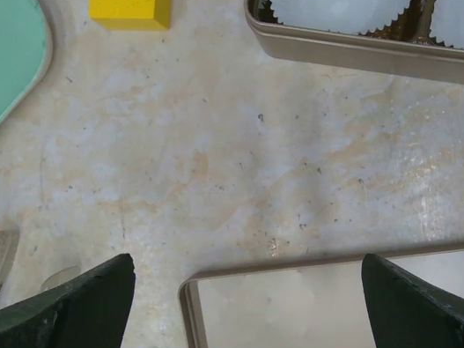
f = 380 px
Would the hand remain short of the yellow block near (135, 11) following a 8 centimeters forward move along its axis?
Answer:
yes
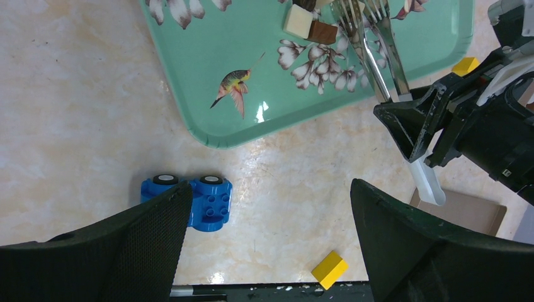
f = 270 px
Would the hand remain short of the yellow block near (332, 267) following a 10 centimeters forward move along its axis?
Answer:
no
